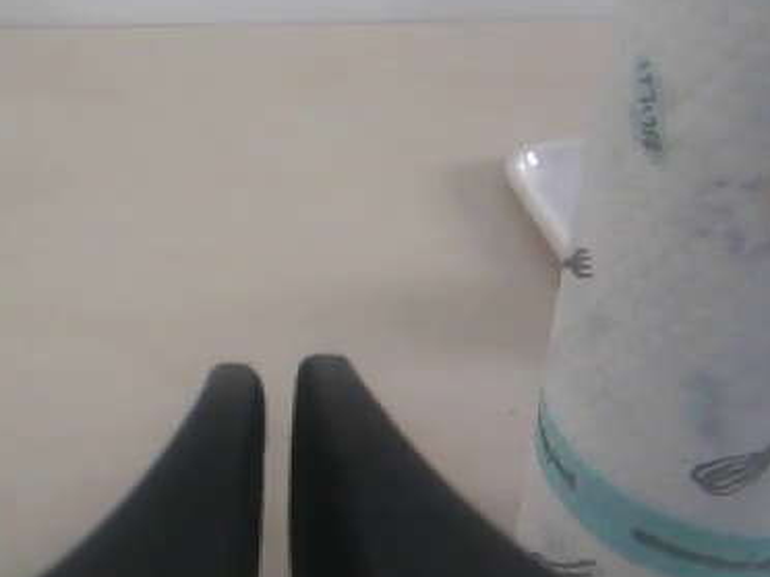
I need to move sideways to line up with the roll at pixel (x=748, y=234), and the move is 3.5 inches right.
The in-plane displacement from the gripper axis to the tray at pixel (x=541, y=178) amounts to 5.0 inches right and 3.5 inches down.
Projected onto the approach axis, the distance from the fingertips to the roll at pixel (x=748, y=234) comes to 3.2 inches.
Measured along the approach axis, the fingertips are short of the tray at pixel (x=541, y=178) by 14.6 inches.
